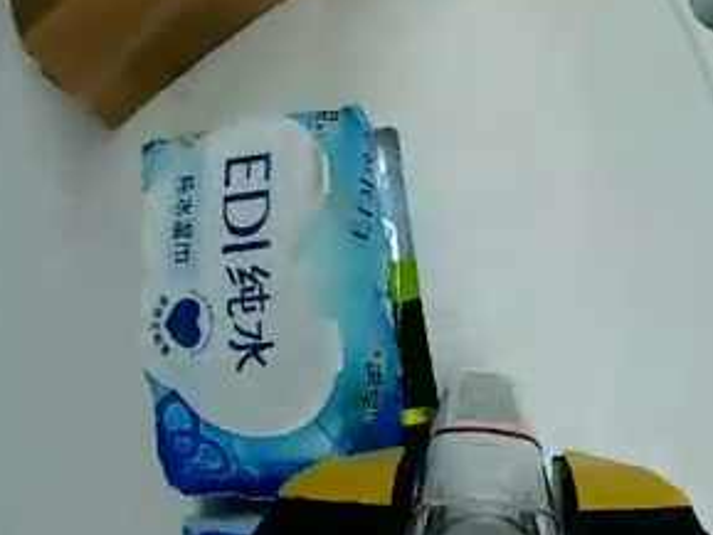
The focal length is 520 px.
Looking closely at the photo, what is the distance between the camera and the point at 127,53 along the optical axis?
0.23 meters

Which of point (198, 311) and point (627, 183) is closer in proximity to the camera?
point (198, 311)

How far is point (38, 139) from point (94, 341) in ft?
0.44

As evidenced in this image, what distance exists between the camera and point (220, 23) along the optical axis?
0.25 m

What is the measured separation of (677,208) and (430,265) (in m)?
0.12

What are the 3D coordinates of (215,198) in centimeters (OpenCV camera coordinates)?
(-5.0, -2.3, 17.8)

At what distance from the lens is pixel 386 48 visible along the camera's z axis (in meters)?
0.25

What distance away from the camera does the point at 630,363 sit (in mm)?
205

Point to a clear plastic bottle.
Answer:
[482, 504]

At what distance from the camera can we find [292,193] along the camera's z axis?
0.575 feet

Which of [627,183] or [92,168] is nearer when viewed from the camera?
[627,183]

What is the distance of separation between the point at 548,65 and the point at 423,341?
0.495ft

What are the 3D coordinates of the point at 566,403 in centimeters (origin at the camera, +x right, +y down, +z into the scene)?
(8.8, 6.1, 20.8)

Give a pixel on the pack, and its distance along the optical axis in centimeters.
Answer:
[255,294], 16.6 centimeters

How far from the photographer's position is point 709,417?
19.4 centimetres

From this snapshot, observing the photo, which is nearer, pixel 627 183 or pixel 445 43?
pixel 627 183

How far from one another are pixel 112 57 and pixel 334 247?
6.18 inches

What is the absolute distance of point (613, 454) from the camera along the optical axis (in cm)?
20.0

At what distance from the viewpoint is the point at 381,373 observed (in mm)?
189
